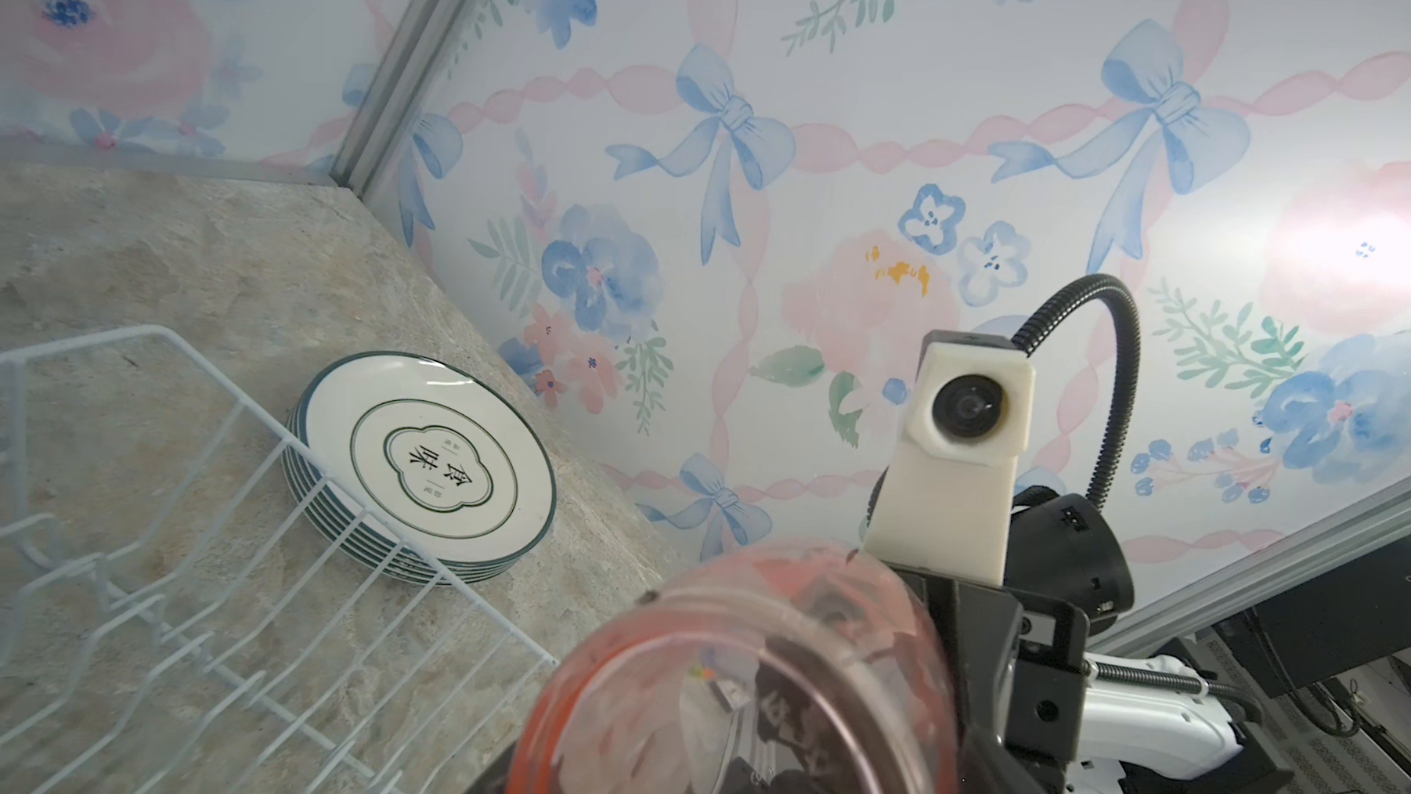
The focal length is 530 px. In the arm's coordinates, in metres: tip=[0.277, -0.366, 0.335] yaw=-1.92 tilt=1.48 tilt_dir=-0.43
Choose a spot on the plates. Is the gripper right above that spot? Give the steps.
Plates: pixel (431, 462)
Where the gripper would land: below the image
Offset right in the image ≈ -0.078 m
Offset up in the image ≈ 0.320 m
Image right, in the arm's axes = (cos(yaw), sin(yaw)) = (cos(-1.92), sin(-1.92)) = (-0.342, -0.940)
Image up, in the arm's axes = (-sin(yaw), cos(yaw)) = (0.940, -0.342)
Move = offset right × image right + offset up × image up = -0.078 × (-0.342, -0.940) + 0.320 × (0.940, -0.342) = (0.327, -0.036) m
Target = tip + move = (0.277, -0.366) + (0.327, -0.036) = (0.604, -0.402) m
Length of the move = √(0.327² + (-0.036)²) = 0.329 m
Lined up (within 0.02 m)? 0.329 ≥ 0.02, so no
